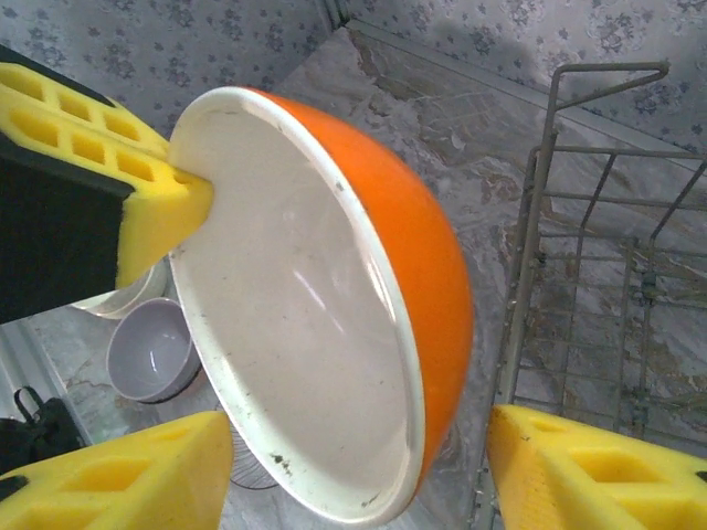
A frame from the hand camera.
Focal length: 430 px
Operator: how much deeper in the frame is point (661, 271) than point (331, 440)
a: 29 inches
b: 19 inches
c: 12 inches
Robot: c
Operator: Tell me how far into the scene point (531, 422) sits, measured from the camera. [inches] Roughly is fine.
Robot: 3 inches
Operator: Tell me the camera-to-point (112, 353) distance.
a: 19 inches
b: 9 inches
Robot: a
